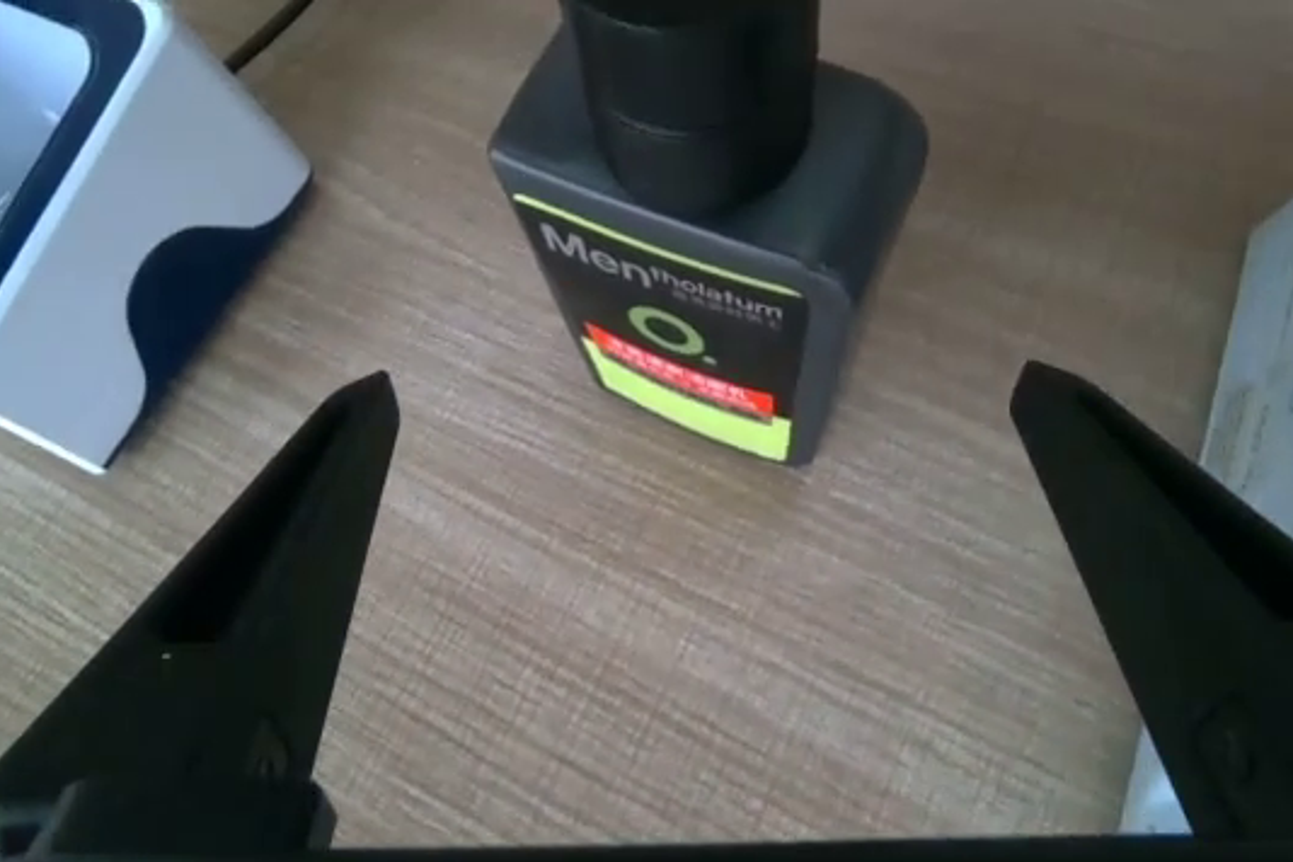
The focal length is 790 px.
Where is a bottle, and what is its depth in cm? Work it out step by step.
Position in the image: (705, 199)
Edges: (503, 119), (877, 264)
Span in the image = sqrt((877 - 503)^2 + (264 - 119)^2) = 401 px
Physical span ≈ 6.0 cm
Depth = focal length * physical span / span in the image = 790 * 6.0 / 401 = 11.8 cm
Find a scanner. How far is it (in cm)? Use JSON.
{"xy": [15, 187], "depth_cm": 18.1}
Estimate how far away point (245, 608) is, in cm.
7.6
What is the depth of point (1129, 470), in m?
0.090
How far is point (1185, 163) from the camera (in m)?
0.217
